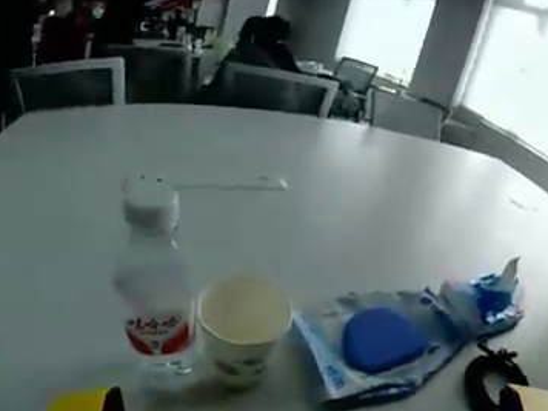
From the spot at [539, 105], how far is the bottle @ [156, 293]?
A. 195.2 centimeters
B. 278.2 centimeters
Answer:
B
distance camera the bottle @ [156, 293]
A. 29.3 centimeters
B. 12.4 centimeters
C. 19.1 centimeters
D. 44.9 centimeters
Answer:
C
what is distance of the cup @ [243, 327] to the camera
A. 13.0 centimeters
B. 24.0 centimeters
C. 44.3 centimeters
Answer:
B
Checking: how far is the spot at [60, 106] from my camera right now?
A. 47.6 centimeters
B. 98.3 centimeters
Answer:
B
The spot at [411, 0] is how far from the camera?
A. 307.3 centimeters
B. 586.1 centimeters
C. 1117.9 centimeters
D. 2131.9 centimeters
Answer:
A
